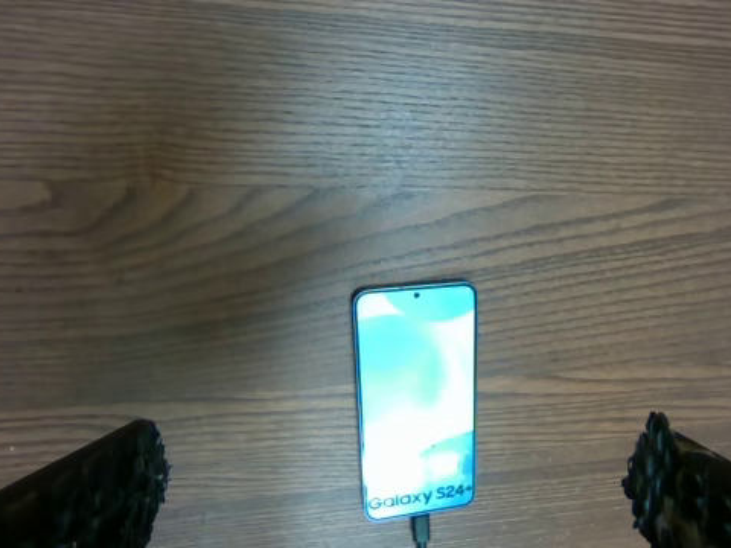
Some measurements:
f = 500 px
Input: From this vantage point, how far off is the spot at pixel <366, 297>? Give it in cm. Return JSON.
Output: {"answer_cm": 28.6}
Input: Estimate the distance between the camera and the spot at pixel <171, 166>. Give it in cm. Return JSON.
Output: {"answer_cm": 26.5}
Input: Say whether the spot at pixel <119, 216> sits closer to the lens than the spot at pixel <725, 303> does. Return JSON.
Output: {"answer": true}
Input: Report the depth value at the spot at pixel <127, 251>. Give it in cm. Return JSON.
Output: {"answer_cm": 27.1}
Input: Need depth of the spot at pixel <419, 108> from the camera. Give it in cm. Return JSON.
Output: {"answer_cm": 27.5}
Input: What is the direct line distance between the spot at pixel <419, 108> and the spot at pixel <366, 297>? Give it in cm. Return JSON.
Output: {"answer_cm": 11.0}
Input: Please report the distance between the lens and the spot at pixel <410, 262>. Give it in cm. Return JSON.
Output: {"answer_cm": 29.4}
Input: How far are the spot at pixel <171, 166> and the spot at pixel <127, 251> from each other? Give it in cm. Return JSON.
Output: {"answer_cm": 5.1}
